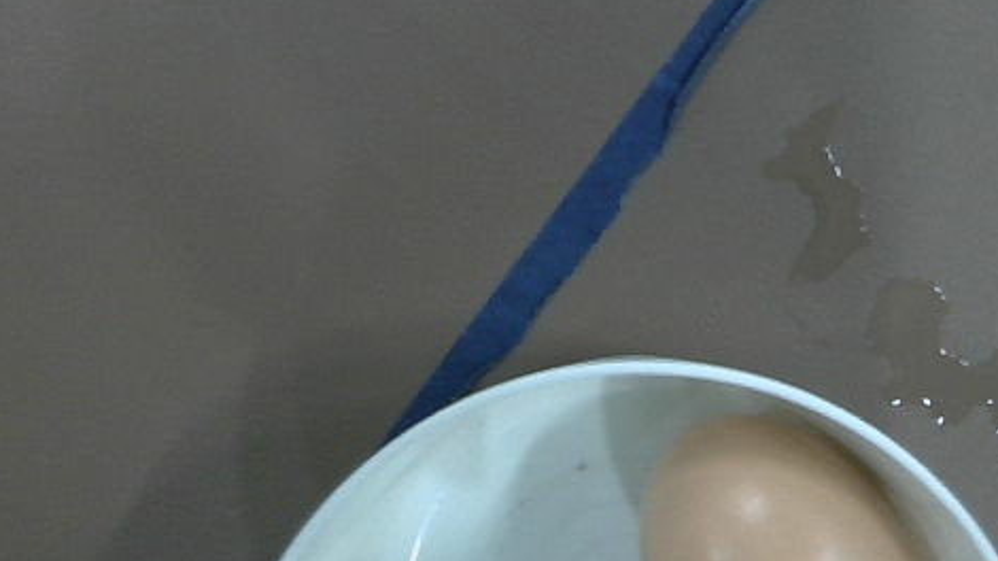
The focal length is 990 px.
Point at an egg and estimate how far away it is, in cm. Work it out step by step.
Pixel: (773, 536)
Endpoints: (642, 527), (903, 527)
Apparent span = 903 - 642 = 261 px
Actual span ≈ 4.7 cm
Depth = focal length · actual span / apparent span = 990 · 4.7 / 261 = 17.8 cm
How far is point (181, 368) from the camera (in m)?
0.19
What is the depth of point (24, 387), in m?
0.19
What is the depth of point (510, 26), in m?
0.19
